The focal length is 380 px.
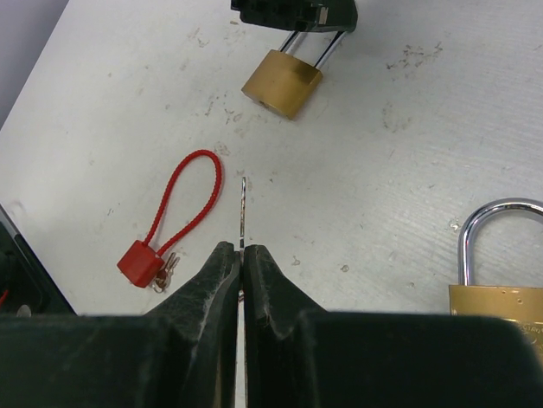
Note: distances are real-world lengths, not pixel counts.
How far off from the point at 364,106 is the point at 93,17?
464 millimetres

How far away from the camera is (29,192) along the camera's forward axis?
50.0cm

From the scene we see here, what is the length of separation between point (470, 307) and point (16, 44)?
734 millimetres

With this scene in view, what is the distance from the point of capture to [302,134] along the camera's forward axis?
1.008 feet

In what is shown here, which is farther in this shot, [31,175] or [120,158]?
[31,175]

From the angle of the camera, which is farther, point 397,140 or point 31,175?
point 31,175

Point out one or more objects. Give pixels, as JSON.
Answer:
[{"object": "thin silver key", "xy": [243, 210]}]

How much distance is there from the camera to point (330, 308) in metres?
0.26

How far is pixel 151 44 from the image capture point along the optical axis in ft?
1.46

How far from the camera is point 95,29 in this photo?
52.4 centimetres

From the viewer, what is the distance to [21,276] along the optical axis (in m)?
0.44

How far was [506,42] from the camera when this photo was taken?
0.819 feet

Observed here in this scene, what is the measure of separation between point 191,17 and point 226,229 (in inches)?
10.22

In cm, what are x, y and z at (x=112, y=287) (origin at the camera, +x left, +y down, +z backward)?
(16.1, 8.4, -37.0)

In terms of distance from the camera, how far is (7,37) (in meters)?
0.58

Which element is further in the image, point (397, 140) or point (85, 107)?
point (85, 107)

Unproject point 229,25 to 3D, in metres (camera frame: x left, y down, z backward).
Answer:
(0.044, -0.184, -0.385)

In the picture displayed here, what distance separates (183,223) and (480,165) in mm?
239
